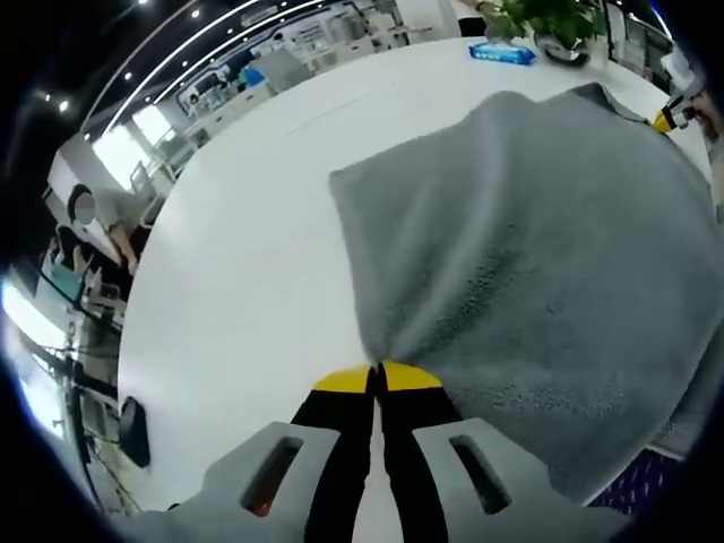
Input: Who's closer to the camera, point <181, 328> or point <421, 339>?
Output: point <421, 339>
Input: How far off is point <439, 68> from point <353, 220>? A rough figure will do. Say it as you would aloud.
Output: four hundred seventy-six millimetres
Input: Calculate the distance from point <381, 462> to point <421, 339>. A rough figure will do. Say it as you would aloud.
Output: seventy-one millimetres
Input: Tell me how far it is between point <181, 328> and point <458, 146>. A rough figure will do. Say it as you would aloud.
Output: three hundred thirty millimetres
Input: What's the z-distance of point <381, 462> from the camera? A rough figure will do. Say it as you would aloud.
Output: ninety-one millimetres
